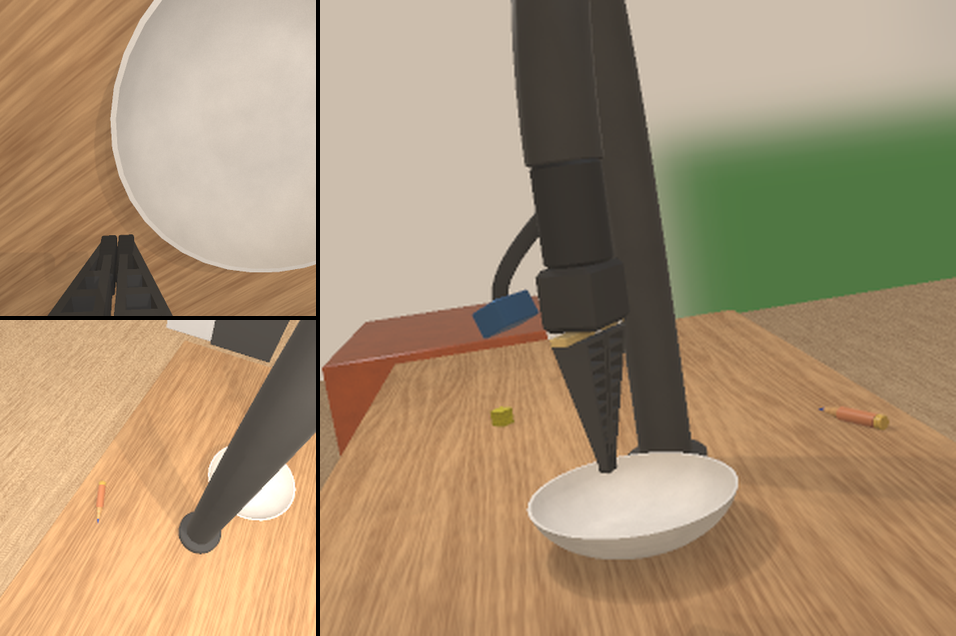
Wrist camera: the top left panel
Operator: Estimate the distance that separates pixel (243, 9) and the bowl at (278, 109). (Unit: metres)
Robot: 0.066 metres.
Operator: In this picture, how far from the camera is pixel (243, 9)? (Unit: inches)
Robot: 7.5 inches.
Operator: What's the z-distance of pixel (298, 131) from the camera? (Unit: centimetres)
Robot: 22.2 centimetres.
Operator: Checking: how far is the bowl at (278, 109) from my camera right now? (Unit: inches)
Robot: 8.5 inches.
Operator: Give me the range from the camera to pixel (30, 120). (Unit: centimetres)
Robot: 21.4 centimetres.
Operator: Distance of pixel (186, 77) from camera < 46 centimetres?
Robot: Yes.
